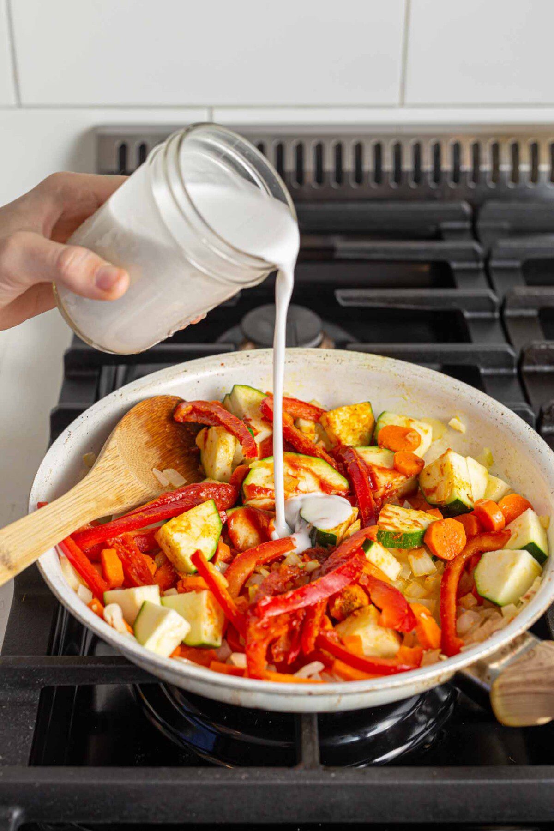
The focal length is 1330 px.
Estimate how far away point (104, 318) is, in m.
0.692
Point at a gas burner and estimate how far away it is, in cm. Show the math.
Pixel: (279, 729)
Opposite edges: (147, 716), (438, 731)
Size in the image = √((438 − 147)² + (731 − 716)²) = 291 px
Real size ≈ 14.9 cm
Distance from the camera = focal length × real size ÷ size in the image = 1330 × 14.9 ÷ 291 = 68.1 cm
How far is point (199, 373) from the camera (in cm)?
81.9
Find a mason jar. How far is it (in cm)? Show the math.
Pixel: (177, 237)
Opposite edges: (90, 343), (252, 145)
Size in the image = √((252 − 90)² + (343 − 145)²) = 256 px
Real size ≈ 12.6 cm
Distance from the camera = focal length × real size ÷ size in the image = 1330 × 12.6 ÷ 256 = 65.5 cm
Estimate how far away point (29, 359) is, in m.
0.946
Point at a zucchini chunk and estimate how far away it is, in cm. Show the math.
Pixel: (294, 479)
Opposite edges: (243, 485), (343, 476)
Size in the image = √((343 − 243)² + (485 − 476)²) = 100 px
Real size ≈ 5.8 cm
Distance from the camera = focal length × real size ÷ size in the image = 1330 × 5.8 ÷ 100 = 77.1 cm
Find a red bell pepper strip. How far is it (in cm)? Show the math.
Pixel: (161, 510)
Opposite edges: (75, 540), (232, 487)
Size in the image = √((232 − 75)² + (540 − 487)²) = 166 px
Real size ≈ 9.3 cm
Distance from the camera = focal length × real size ÷ size in the image = 1330 × 9.3 ÷ 166 = 74.5 cm
